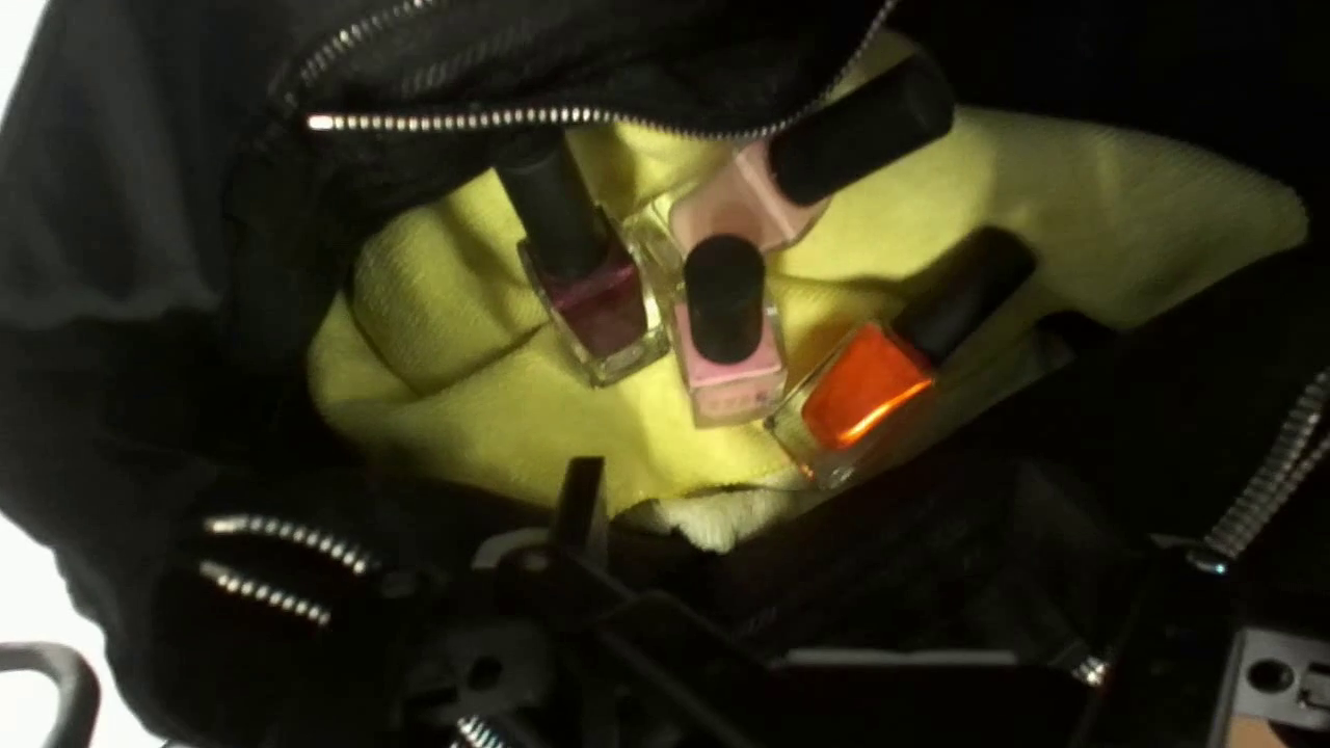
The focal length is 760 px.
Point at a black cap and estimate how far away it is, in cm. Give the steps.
Position in the image: (870, 128)
Endpoints: (842, 99), (880, 166)
Apparent size = sqrt((880 - 842)^2 + (166 - 99)^2) = 77 px
Actual size ≈ 1.7 cm
Depth = focal length * actual size / apparent size = 760 * 1.7 / 77 = 16.8 cm
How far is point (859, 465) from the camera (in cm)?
22.5
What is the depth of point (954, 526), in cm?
17.7
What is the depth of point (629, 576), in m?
0.214
